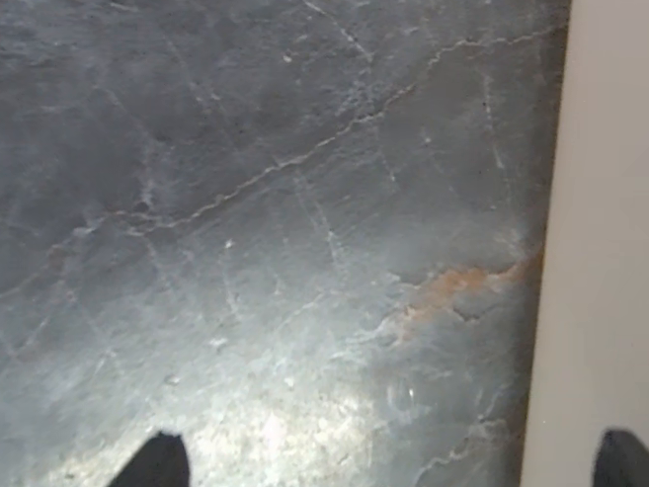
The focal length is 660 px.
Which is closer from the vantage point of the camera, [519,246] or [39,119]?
[39,119]

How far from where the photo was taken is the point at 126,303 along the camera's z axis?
14.5cm

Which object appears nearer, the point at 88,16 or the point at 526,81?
the point at 88,16

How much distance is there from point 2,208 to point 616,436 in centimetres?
11.3

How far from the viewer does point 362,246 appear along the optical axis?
0.513ft

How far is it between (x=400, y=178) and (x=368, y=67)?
0.025m

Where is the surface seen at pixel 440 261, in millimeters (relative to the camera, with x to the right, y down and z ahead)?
(28, 3, 163)

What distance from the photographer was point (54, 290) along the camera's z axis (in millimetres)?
141

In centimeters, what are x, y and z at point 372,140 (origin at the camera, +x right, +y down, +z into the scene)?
(1.1, -2.3, 15.1)

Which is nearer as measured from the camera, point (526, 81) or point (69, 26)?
point (69, 26)

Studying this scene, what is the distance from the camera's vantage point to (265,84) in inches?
5.55

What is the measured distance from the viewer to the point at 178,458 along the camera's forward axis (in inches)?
4.05

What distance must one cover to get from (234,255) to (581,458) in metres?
0.080

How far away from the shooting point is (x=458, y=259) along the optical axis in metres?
0.164

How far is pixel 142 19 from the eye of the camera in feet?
0.430

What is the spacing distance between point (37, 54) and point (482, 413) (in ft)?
0.424

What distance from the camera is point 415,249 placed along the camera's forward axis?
16.0 cm

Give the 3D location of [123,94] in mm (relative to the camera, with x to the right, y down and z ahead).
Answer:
(-40, -29, 134)

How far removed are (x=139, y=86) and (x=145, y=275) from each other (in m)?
0.037

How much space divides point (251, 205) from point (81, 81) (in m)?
0.042

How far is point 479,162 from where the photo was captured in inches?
6.27
